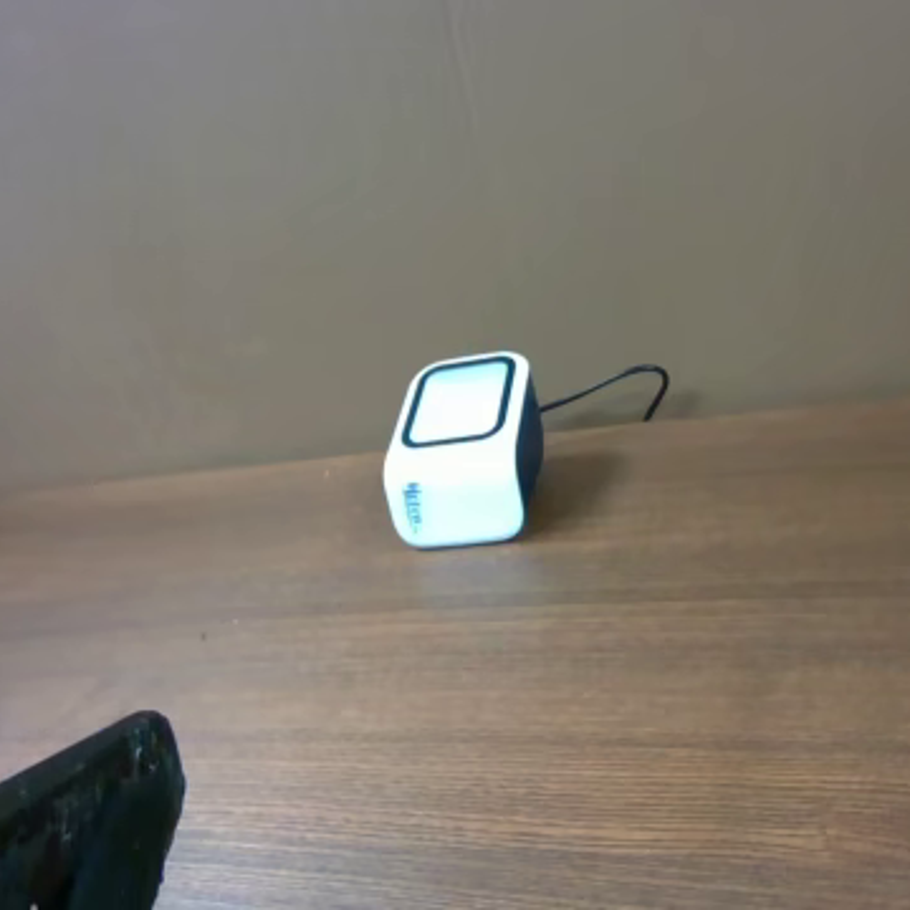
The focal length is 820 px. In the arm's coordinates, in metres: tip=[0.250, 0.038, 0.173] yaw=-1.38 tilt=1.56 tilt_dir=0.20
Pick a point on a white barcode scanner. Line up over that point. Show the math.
White barcode scanner: pixel (468, 433)
Going straight down, the gripper lands: below the picture
Gap right in the picture: about -0.099 m
Gap up in the picture: about 0.405 m
Picture right, in the arm's axes = (cos(yaw), sin(yaw)) = (cos(-1.38), sin(-1.38)) = (0.190, -0.982)
Picture up, in the arm's axes = (-sin(yaw), cos(yaw)) = (0.982, 0.190)
Move = gap right * picture right + gap up * picture up = -0.099 * (0.190, -0.982) + 0.405 * (0.982, 0.190) = (0.379, 0.174) m
Goal = tip + move = (0.250, 0.038) + (0.379, 0.174) = (0.629, 0.212) m
Length of the move = sqrt(0.379^2 + 0.174^2) = 0.417 m
Lined up already (within 0.02 m)? 0.417 >= 0.02, so no
